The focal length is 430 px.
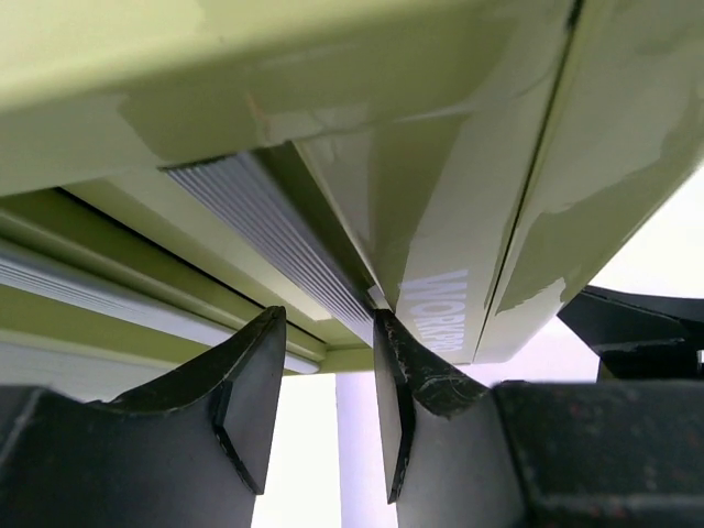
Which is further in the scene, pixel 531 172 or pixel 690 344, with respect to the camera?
pixel 690 344

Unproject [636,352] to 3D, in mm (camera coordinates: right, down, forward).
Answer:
(166, 48, 242)

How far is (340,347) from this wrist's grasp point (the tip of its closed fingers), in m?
0.146

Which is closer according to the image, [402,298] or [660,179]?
[660,179]

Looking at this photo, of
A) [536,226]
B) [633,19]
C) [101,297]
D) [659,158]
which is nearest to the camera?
[633,19]

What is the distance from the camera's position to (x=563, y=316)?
0.792 feet

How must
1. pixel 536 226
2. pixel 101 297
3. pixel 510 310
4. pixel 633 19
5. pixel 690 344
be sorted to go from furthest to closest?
pixel 690 344
pixel 510 310
pixel 101 297
pixel 536 226
pixel 633 19

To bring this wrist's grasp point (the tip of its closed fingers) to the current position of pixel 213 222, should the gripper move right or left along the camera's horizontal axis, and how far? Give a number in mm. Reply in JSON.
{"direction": "left", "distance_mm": 30}

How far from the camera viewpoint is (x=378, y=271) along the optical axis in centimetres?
10.3

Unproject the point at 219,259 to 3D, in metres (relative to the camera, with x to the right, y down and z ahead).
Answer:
(-0.041, -0.003, 0.141)

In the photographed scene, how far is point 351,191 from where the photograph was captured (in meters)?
0.068

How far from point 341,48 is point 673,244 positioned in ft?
2.408

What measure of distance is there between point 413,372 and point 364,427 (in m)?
0.584

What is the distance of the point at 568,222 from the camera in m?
0.082

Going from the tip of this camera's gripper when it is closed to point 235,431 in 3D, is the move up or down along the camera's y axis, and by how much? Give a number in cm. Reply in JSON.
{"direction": "down", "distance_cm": 1.9}

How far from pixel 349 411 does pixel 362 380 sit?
51 millimetres

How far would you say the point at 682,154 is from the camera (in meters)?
0.062

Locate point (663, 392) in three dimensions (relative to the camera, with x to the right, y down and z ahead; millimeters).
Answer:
(25, 10, 34)

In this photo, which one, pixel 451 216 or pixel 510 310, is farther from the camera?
pixel 510 310

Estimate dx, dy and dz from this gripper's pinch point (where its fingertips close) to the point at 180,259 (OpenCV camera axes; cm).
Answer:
(-4.8, -2.0, -0.8)

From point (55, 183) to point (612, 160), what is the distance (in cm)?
8.0

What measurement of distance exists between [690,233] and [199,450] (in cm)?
74.1

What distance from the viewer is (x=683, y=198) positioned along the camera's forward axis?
62.1 centimetres

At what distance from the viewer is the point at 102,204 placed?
104mm

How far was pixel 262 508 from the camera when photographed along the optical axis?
34.8 cm

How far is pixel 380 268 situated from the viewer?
0.101m

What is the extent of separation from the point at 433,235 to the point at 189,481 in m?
0.063
